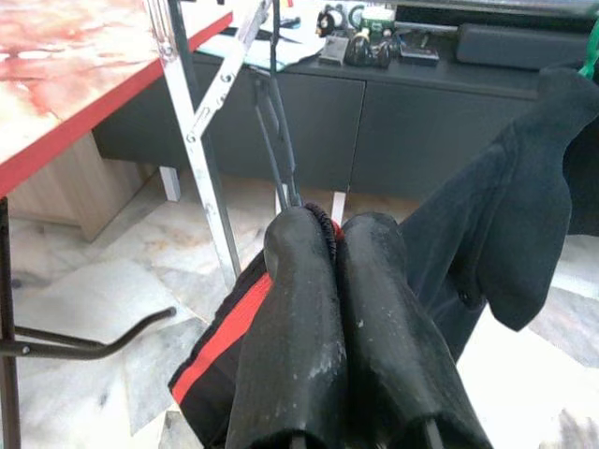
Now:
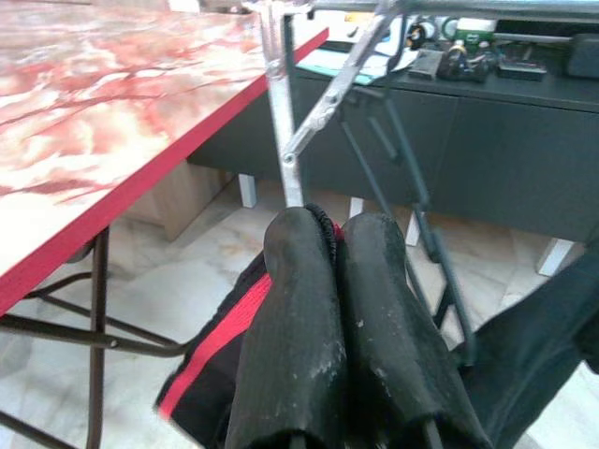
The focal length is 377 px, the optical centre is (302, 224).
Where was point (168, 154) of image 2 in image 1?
[55, 136]
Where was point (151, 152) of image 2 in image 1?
[36, 132]
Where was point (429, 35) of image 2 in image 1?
[337, 23]
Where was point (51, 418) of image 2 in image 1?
out of view
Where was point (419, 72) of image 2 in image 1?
[328, 58]
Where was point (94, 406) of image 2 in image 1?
[9, 421]
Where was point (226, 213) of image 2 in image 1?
[149, 209]
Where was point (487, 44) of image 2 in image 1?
[389, 32]
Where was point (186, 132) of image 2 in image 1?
[76, 113]
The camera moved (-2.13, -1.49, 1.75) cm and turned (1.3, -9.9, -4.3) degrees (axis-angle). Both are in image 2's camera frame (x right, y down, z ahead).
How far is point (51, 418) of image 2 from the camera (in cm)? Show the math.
Same point in image 1: out of view, so can't triangulate
Depth ~ 71.4 cm
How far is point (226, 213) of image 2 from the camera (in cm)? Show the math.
Same point in image 1: (149, 209)
Lens distortion: small
With the camera's turn undone = (149, 209) rotated by (-1.3, 9.9, 4.3) degrees = (222, 210)
Shift in x = 222 - 226 = -4 px, too small to triangulate
Depth ~ 118.9 cm
